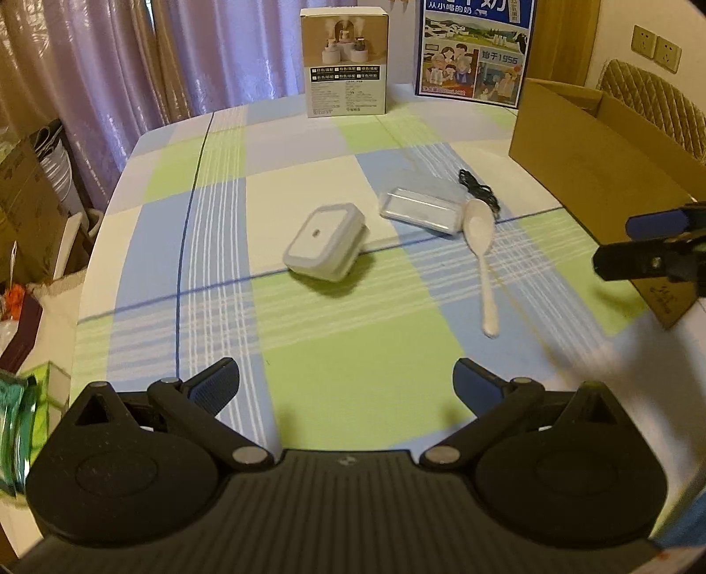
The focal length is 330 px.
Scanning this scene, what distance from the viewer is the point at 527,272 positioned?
28.7cm

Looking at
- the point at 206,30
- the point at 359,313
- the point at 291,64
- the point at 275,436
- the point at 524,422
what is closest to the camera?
the point at 524,422

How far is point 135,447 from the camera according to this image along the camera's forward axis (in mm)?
54

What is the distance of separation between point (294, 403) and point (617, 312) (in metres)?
0.317

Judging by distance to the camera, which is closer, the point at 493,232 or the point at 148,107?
the point at 493,232

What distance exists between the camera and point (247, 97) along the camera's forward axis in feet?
3.910

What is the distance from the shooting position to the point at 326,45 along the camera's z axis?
40.0 centimetres

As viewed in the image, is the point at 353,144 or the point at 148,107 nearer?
the point at 353,144

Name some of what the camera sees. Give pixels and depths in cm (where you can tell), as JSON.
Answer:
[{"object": "open cardboard box", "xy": [587, 164], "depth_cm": 29.0}, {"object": "clear flat plastic case", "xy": [418, 211]}, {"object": "white spoon", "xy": [482, 247], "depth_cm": 30.5}, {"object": "blue milk carton case", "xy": [475, 49], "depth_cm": 47.4}, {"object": "quilted chair", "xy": [653, 106]}, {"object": "white product box", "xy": [345, 64], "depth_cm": 42.8}]

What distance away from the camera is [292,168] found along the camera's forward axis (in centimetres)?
39.4

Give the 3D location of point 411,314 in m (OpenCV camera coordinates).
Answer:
(0.048, 0.025, 0.260)

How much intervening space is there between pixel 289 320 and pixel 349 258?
0.222 feet

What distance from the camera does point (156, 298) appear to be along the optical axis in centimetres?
26.8

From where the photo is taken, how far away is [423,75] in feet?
1.757

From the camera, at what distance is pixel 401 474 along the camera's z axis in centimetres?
5.6

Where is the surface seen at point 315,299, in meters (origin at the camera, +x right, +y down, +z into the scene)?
(-0.029, 0.013, 0.269)

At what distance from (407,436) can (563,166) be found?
0.360 m

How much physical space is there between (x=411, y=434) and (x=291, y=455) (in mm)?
161
